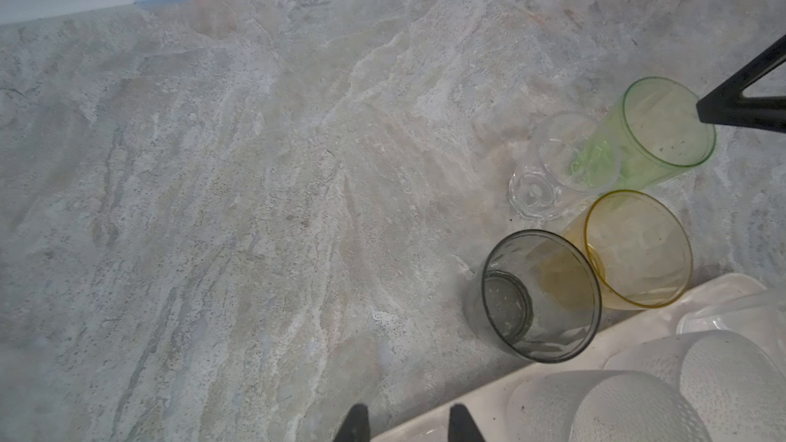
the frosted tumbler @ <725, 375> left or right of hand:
right
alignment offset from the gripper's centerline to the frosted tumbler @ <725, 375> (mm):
181 right, then 64 down
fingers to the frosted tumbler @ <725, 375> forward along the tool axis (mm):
70
